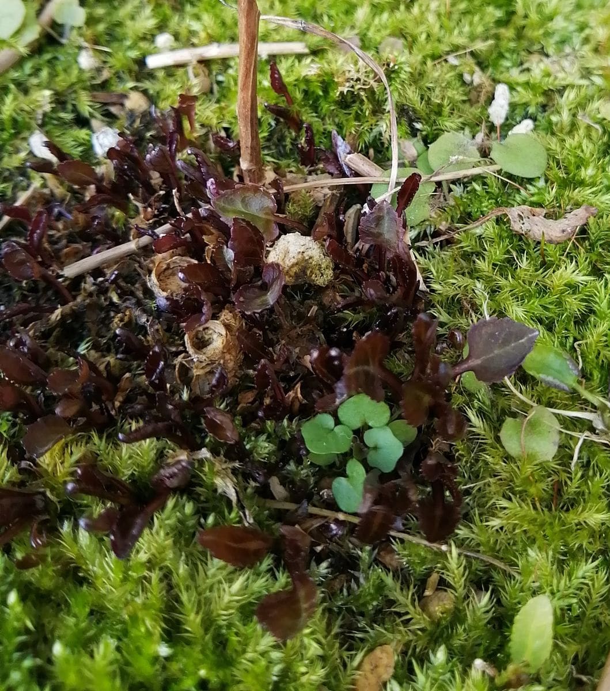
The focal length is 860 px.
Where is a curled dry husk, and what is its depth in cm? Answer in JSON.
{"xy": [214, 349], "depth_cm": 15.8}
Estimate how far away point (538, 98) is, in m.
0.183
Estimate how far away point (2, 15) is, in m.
0.193
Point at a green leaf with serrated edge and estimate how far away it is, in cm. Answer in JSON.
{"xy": [533, 633], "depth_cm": 12.7}
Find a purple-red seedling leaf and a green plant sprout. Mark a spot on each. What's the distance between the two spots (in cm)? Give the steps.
Purple-red seedling leaf: at (496, 348), depth ≈ 14.0 cm
Green plant sprout: at (345, 439), depth ≈ 14.3 cm
Offset in the image plane ≈ 2.9 cm
Depth offset = 14.3 − 14.0 = 0.3 cm
Total distance = √(offset in the image plane² + depth offset²) = √(2.9² + 0.3²) = 2.9 cm
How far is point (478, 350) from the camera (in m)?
0.142
